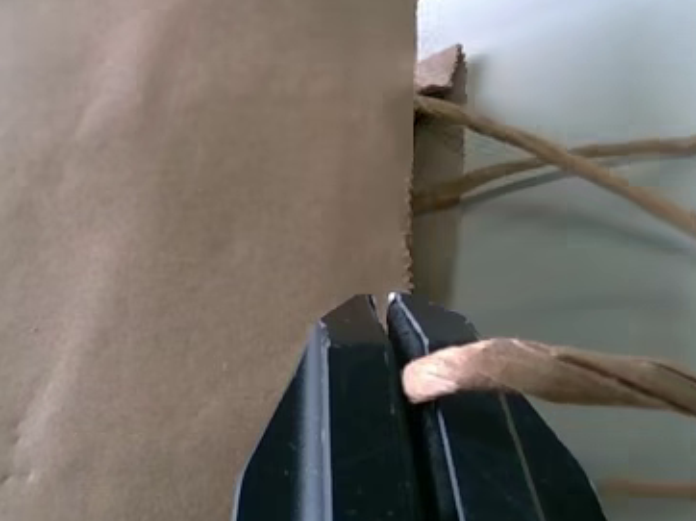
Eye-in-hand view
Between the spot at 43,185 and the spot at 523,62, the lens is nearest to the spot at 43,185.
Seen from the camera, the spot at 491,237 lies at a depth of 17 centimetres.
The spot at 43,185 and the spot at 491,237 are 9 centimetres apart.
